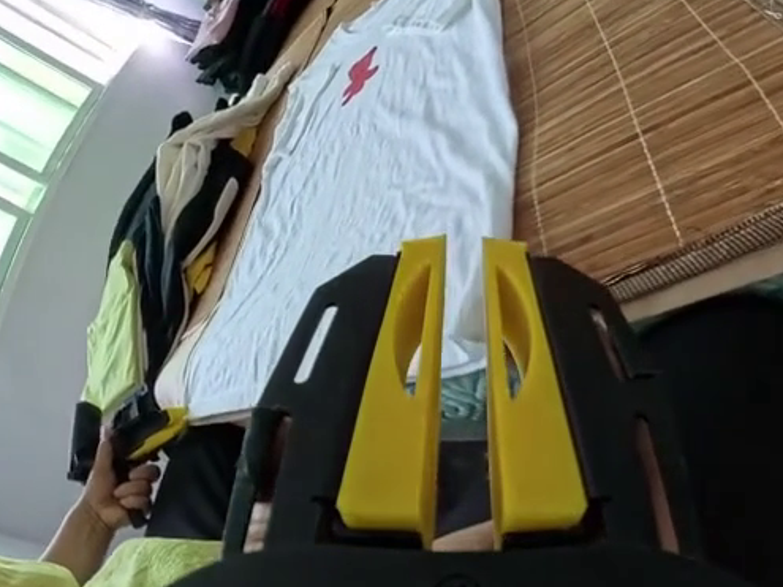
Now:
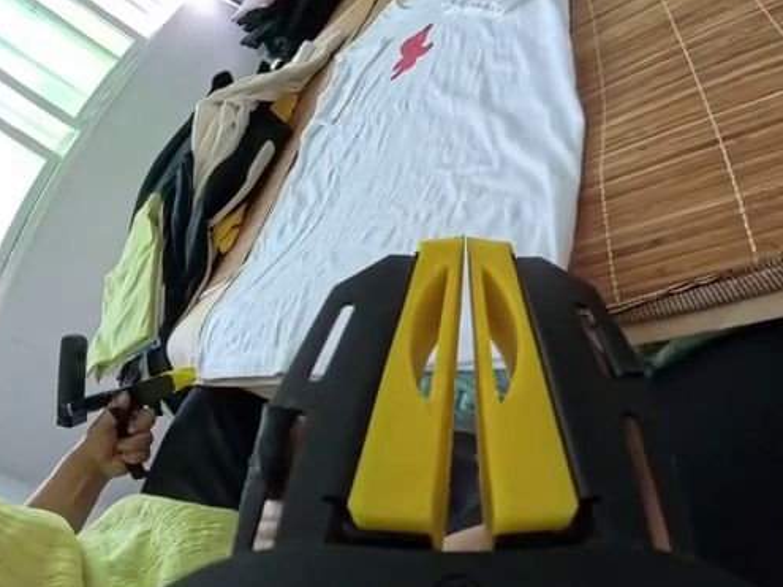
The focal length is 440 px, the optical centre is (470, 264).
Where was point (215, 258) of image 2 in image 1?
[192, 299]
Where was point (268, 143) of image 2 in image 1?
[231, 180]
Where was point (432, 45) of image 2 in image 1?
[378, 67]
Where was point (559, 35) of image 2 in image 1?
[491, 48]
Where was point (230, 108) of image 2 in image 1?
[191, 149]
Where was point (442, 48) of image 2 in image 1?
[387, 69]
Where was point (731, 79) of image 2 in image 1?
[652, 72]
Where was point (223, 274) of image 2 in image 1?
[201, 314]
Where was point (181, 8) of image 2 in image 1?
[135, 52]
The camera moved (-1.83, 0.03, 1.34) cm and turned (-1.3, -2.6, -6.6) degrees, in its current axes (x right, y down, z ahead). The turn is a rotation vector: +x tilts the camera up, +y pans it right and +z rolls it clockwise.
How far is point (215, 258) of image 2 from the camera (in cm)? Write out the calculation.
In image 1: (192, 299)
Lens distortion: too large to triangulate
Depth: about 79.0 cm
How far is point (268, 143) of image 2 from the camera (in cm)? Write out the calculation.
In image 1: (231, 180)
Lens distortion: too large to triangulate
Depth: about 80.8 cm
